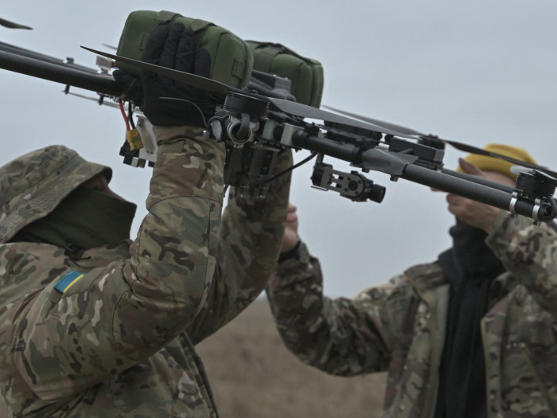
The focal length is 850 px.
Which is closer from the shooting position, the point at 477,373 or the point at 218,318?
the point at 218,318

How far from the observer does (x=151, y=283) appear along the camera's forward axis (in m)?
3.11

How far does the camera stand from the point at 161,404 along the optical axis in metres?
3.62

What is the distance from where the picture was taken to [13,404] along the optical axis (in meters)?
3.56

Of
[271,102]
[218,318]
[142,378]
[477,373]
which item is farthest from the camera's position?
[477,373]

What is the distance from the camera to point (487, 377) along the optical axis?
5.17 meters

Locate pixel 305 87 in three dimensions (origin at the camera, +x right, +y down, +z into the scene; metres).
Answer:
(0.13, -0.60, 4.20)

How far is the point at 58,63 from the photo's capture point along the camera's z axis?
3.66 metres

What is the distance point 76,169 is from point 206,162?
3.22 feet

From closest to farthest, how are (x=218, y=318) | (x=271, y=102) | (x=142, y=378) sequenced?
(x=271, y=102) < (x=142, y=378) < (x=218, y=318)

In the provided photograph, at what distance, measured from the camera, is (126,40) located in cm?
334

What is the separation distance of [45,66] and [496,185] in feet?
6.16

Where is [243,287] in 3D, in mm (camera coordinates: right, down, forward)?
(-185, 420, 4536)

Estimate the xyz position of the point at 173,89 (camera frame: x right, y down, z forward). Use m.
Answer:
(-0.41, -0.46, 3.27)

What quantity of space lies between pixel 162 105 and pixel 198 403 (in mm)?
1361

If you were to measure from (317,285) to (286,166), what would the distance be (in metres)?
1.33

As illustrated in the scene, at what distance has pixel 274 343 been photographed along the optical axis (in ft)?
90.6

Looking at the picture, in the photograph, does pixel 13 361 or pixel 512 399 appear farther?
pixel 512 399

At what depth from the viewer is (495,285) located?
564 cm

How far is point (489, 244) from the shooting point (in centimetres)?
493

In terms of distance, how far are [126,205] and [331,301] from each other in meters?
2.13

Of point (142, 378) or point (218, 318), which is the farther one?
point (218, 318)

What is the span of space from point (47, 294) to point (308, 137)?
1.24m
